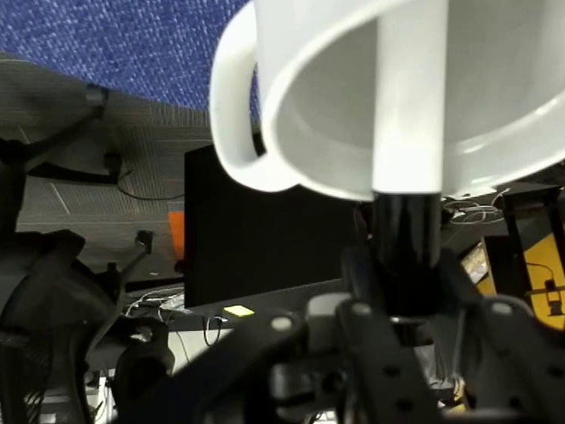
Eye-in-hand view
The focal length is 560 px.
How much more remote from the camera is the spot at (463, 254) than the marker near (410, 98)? ~122.8 in
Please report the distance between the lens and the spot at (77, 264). ~54.6 in
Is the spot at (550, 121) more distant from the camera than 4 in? yes
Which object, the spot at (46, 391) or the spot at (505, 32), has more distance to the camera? the spot at (46, 391)
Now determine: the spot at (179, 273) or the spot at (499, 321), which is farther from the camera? the spot at (179, 273)
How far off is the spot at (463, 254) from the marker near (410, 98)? ~129.8 in
